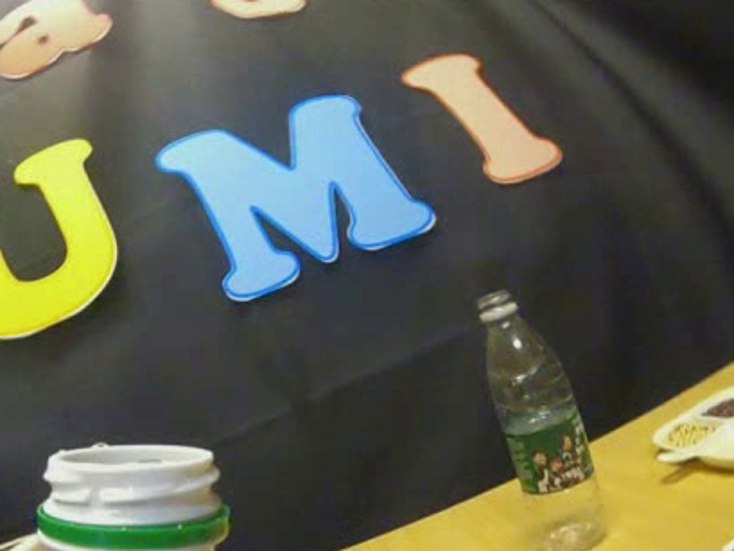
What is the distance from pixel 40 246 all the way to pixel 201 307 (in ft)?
0.868

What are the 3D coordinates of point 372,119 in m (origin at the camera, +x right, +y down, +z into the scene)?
(0.027, -0.282, 0.909)

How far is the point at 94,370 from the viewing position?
0.723 meters

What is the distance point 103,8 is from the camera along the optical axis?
3.042ft

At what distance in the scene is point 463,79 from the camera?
94.1cm

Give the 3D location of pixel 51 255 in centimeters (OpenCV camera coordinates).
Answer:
(-44.1, -5.1, 76.3)

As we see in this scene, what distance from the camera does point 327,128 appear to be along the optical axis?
892 millimetres

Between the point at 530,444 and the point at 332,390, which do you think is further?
the point at 332,390

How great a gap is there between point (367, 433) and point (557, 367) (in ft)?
1.275

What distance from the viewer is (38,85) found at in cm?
86.0

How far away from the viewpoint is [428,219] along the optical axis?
86.9 cm

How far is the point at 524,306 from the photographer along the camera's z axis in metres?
0.850

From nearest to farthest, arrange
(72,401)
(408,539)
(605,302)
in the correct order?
(408,539), (72,401), (605,302)

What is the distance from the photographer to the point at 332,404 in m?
0.767

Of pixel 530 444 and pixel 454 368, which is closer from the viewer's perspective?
pixel 530 444

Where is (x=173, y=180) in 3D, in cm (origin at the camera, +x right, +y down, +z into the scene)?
(-26.8, -16.8, 82.9)

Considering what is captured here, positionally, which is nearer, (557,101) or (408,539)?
(408,539)

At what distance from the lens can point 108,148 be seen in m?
0.834

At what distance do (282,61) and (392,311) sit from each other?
19.51 inches

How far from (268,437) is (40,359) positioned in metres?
0.344

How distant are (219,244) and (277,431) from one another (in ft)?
0.999

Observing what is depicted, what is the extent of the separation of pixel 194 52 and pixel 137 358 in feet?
1.956

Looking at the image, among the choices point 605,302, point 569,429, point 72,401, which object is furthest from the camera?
point 605,302
